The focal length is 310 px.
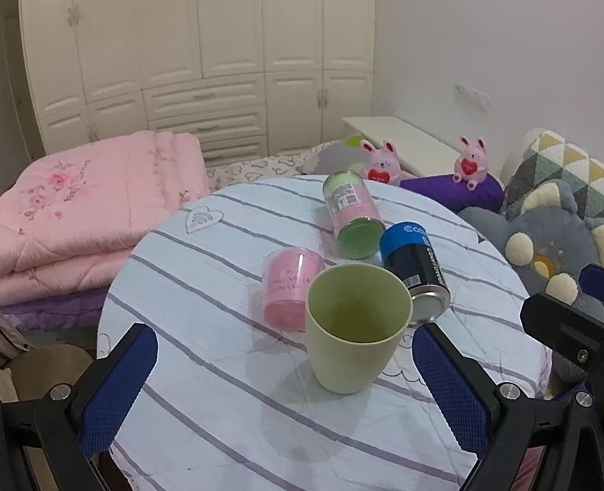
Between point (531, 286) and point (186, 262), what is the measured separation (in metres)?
0.816

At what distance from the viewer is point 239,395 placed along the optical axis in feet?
0.828

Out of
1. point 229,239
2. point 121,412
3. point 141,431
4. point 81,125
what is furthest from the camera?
point 81,125

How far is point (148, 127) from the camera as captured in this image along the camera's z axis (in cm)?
173.7

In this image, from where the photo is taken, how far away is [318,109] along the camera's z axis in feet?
6.635

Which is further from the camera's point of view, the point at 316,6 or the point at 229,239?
the point at 316,6

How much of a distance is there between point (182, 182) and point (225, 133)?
1.002 m

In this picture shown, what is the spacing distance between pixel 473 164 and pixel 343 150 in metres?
0.680

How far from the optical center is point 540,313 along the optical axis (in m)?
0.095

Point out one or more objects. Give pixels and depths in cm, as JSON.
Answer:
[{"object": "pale green cup", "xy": [358, 326], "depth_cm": 27.5}, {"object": "round striped worktop", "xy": [239, 434], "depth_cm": 22.1}, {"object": "pink container", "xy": [290, 286], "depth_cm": 29.4}]

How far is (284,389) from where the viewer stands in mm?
259

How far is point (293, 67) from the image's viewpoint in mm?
1798

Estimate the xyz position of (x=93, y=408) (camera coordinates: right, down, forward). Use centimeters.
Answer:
(-5.3, 4.3, 5.9)

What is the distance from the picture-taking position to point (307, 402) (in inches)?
9.85

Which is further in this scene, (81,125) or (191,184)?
(81,125)

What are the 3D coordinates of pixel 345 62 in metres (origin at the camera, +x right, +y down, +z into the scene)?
(0.318, -1.256, 1.861)

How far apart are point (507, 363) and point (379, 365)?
176 millimetres

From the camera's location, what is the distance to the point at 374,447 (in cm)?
21.4
